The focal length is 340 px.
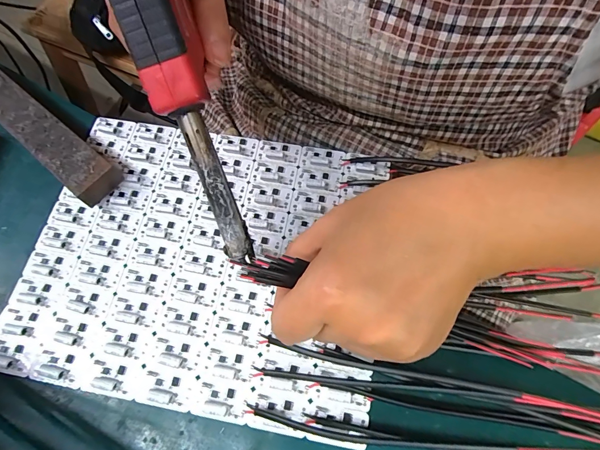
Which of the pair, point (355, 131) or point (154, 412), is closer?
point (154, 412)

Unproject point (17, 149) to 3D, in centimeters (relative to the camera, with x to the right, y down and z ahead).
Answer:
(-22.6, -6.0, 26.9)

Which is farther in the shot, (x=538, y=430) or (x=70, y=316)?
(x=70, y=316)

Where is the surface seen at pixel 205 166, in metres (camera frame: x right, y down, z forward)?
(-0.052, -0.032, 0.187)

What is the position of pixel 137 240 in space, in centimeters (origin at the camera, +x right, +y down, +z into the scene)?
(-11.7, 1.1, 24.4)

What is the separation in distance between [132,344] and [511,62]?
27.8 cm

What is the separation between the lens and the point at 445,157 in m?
0.289

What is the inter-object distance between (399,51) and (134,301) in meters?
0.226

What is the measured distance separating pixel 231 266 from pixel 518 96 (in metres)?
0.213

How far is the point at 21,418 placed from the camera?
0.673 ft

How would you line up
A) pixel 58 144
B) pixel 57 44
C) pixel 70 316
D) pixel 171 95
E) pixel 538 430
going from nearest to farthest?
1. pixel 171 95
2. pixel 538 430
3. pixel 70 316
4. pixel 58 144
5. pixel 57 44

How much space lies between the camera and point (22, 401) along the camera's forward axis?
0.679 ft

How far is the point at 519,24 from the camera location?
0.559ft

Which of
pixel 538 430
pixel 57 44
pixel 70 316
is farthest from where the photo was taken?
pixel 57 44

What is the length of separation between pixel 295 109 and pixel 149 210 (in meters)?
0.155

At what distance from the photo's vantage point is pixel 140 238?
245 millimetres

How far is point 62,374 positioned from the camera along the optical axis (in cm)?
20.8

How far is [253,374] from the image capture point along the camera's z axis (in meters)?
0.213

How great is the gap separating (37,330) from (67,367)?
0.113 feet

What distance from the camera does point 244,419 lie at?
20.3cm

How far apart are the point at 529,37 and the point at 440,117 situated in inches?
2.76

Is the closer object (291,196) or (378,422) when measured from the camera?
(378,422)

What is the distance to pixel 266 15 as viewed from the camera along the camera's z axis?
23.5 centimetres
